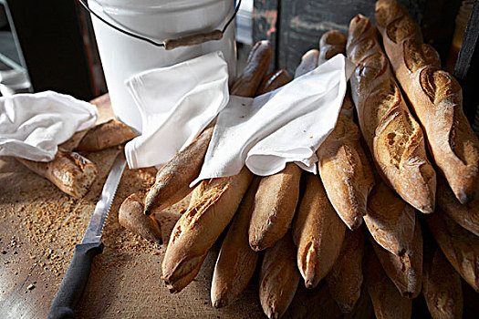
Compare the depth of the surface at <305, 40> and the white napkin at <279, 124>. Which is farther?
surface at <305, 40>
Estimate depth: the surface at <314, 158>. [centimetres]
79.4
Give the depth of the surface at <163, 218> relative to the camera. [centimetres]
85.5
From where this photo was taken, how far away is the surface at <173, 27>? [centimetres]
90.2
